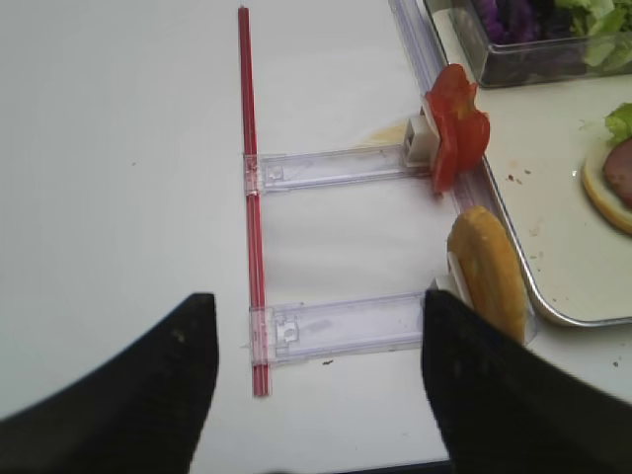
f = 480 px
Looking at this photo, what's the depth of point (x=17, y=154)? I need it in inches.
About 16.8 in
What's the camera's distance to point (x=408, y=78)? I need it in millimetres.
About 461 mm
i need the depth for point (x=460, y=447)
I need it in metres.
About 0.096 m
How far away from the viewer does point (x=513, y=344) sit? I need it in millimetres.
About 90 mm
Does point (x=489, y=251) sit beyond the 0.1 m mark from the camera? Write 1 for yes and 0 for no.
1
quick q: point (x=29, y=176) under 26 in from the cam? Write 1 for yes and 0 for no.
1
